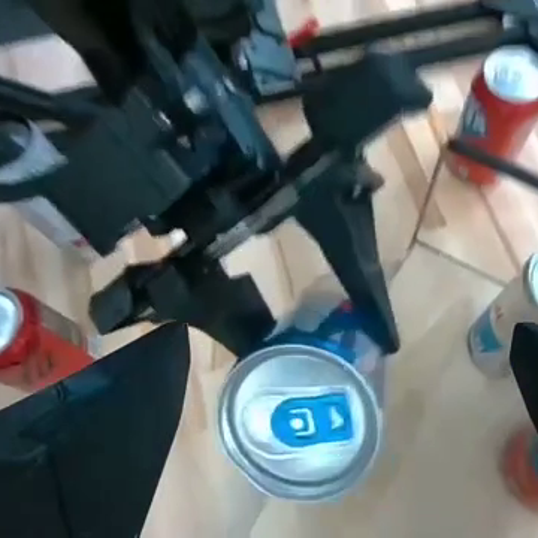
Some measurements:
Starting at the silver-blue can near (301, 396) and applying the offset to the red can near (15, 344) twice, on which side of the red can near (15, 344) do you land, left or right? left
If this photo were mirrored left-to-right, would the silver-blue can near (301, 396) appear on the left or right of the red can near (15, 344)? left
If the camera fired its flash, would the silver-blue can near (301, 396) catch less of that light than the red can near (15, 344)? no
